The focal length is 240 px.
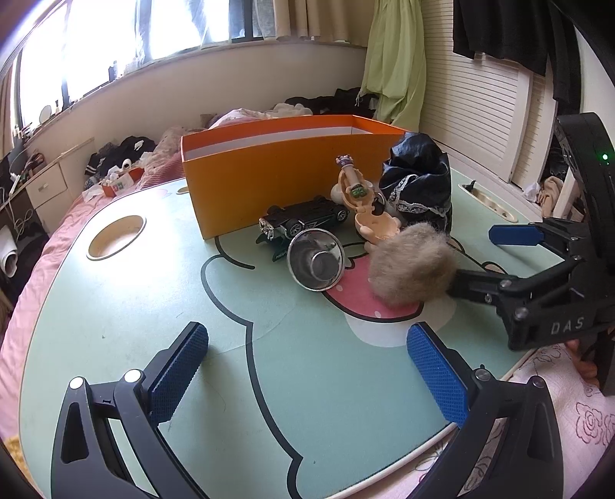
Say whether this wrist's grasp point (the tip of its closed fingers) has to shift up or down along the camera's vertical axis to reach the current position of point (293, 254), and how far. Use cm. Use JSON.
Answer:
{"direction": "up", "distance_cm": 3.6}

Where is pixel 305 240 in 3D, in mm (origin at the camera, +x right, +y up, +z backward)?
(0, 10, -140)

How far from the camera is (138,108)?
917 millimetres

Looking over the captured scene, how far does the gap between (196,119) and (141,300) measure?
1369mm

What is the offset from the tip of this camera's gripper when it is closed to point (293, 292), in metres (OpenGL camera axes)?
(-0.007, 0.013, -0.012)

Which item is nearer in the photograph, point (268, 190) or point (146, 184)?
point (268, 190)

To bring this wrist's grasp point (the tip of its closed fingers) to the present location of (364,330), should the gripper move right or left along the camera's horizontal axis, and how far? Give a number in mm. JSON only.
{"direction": "right", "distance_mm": 32}

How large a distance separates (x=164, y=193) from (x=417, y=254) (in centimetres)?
30.2

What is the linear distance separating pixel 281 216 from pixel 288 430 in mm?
129

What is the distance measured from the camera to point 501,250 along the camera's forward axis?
17.3cm

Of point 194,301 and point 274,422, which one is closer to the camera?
point 274,422

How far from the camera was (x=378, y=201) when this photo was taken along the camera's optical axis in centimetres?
15.9

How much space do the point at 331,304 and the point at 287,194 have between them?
105 millimetres

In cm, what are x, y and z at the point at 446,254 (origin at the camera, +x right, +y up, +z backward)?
(7.7, 0.1, -11.3)

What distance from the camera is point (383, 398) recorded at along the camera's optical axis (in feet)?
0.301

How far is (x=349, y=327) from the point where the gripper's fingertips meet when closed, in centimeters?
2.6

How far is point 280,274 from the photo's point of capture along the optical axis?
0.155m

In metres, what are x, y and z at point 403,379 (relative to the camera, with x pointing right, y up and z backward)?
(0.048, -0.061, -0.098)

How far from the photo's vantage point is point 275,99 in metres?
1.158

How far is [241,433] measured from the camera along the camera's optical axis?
79mm

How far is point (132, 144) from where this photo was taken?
0.936 meters

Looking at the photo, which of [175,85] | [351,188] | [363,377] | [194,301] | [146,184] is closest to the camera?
[363,377]

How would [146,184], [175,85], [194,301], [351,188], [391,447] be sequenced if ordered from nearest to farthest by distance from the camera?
[391,447] < [194,301] < [351,188] < [146,184] < [175,85]

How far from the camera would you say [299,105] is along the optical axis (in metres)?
1.059

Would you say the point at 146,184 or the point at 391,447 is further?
the point at 146,184

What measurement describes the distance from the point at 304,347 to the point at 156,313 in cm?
9.8

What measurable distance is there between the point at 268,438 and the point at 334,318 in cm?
7.4
